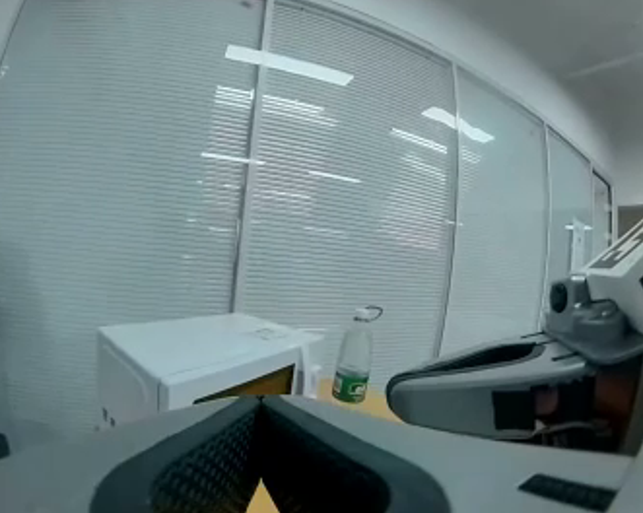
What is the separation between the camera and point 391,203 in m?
1.353

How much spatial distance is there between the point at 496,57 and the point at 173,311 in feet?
8.387

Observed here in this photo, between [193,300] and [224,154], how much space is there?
55.7cm

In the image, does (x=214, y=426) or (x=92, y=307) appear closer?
(x=214, y=426)

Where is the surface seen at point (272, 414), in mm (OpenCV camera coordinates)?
(-15, 56, 95)

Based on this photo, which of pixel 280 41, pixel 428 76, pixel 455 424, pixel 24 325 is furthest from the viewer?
pixel 428 76

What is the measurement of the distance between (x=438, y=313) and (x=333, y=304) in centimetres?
63.4

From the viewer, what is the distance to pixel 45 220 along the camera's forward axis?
723 mm

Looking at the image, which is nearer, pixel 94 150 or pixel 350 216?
pixel 94 150

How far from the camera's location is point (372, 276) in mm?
1320

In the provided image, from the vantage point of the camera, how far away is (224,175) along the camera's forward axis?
101.6 cm

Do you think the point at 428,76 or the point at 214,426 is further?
the point at 428,76

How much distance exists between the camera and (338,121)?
1.218 meters

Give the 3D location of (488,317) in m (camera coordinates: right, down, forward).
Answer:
(1.028, 0.366, 1.741)

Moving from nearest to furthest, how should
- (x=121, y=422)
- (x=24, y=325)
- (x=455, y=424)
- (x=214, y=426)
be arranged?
(x=214, y=426)
(x=455, y=424)
(x=121, y=422)
(x=24, y=325)

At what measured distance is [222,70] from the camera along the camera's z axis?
3.223 feet

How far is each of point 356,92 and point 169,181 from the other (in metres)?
0.912

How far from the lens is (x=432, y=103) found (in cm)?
147.1

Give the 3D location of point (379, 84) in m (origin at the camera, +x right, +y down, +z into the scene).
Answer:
(0.306, -0.815, 1.316)

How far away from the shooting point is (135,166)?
864mm

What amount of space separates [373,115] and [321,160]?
0.371 meters

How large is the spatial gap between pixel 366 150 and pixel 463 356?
4.015 feet

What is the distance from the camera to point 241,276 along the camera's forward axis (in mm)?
1052
